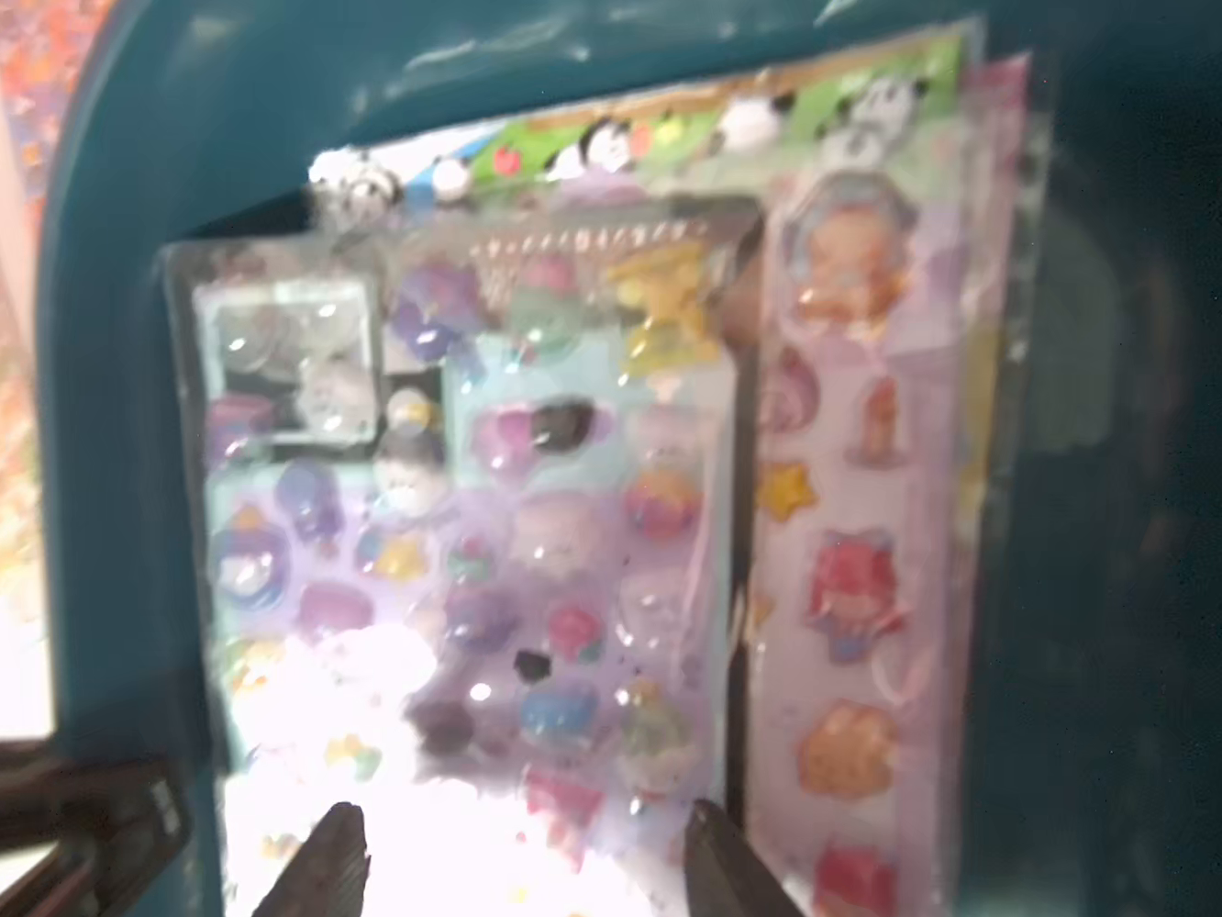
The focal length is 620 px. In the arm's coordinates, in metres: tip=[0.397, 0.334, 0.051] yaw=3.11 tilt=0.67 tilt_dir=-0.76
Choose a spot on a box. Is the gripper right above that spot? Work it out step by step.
Box: at (1194, 411)
Going straight down, the gripper lands at: (564, 794)
Gap right in the picture ≈ 0.080 m
Gap up in the picture ≈ 0.061 m
Picture right, in the arm's axes = (cos(yaw), sin(yaw)) = (cos(3.11), sin(3.11)) = (-1.000, 0.032)
Picture up, in the arm's axes = (-sin(yaw), cos(yaw)) = (-0.032, -1.000)
Move = gap right · picture right + gap up · picture up = 0.080 · (-1.000, 0.032) + 0.061 · (-0.032, -1.000) = (-0.082, -0.058) m
New position = tip + move = (0.397, 0.334) + (-0.082, -0.058) = (0.315, 0.276) m
Distance to move = √((-0.082)² + (-0.058)²) = 0.100 m
Lined up (within 0.02 m)? 0.100 ≥ 0.02, so no
